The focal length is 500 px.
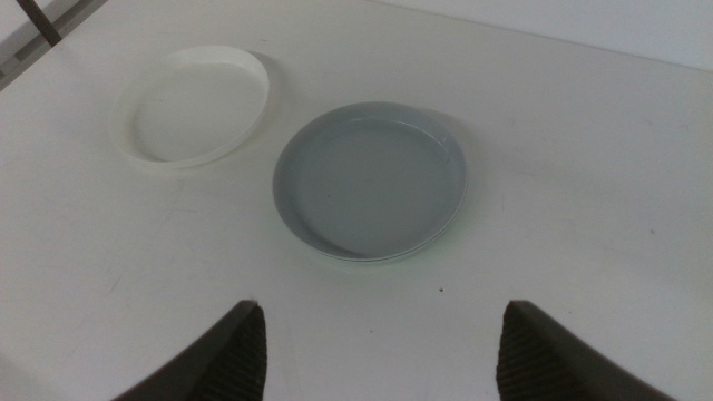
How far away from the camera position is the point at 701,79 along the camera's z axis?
503mm

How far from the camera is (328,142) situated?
52.5 centimetres

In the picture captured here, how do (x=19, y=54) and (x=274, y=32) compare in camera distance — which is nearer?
(x=274, y=32)

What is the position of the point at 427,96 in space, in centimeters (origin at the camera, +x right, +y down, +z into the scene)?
(8.5, -11.6, 54.8)

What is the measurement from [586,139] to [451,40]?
200 mm

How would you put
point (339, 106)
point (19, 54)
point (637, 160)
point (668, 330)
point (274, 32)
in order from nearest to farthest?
1. point (668, 330)
2. point (637, 160)
3. point (339, 106)
4. point (274, 32)
5. point (19, 54)

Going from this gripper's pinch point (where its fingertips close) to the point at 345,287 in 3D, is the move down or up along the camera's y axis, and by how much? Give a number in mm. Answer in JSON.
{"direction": "down", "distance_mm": 41}

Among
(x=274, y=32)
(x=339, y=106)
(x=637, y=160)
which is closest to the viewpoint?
(x=637, y=160)

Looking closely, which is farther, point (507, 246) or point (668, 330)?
point (507, 246)

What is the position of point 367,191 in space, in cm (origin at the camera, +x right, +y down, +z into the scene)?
(1.7, -1.1, 48.1)

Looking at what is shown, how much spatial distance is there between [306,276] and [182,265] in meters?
0.12

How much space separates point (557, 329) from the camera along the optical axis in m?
0.10

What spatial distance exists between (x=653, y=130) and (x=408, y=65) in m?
0.26

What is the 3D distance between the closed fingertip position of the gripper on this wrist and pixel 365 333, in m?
0.30

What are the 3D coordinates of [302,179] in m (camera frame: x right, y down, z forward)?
(-0.046, -0.023, 0.498)

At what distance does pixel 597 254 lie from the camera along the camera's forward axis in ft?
1.37

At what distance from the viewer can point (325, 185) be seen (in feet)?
1.61

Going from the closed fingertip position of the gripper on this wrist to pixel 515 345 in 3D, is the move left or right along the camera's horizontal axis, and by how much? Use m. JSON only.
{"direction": "right", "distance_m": 0.028}

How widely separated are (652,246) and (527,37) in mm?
281

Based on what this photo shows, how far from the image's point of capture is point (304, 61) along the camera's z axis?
613 mm

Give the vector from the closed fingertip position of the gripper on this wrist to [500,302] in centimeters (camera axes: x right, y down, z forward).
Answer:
(11.5, 4.8, 28.7)

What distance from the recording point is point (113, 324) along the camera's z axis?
1.480ft

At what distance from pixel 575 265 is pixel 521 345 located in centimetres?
34.5

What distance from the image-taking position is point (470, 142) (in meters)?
0.50

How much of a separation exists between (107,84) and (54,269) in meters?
0.27

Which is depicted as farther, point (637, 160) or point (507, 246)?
point (637, 160)

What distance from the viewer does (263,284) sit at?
450 millimetres
